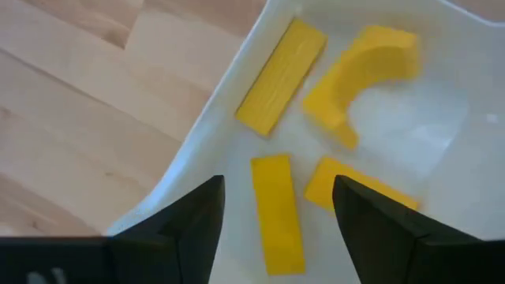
What is the real-world size of the yellow bar at its longest? (Unit: cm) -> around 7.7 cm
Please work out how wide the yellow bar is. (Unit: cm) -> around 2.7 cm
Please tell me the depth of the yellow arch as seen from the camera. (Unit: cm) -> around 15.2 cm
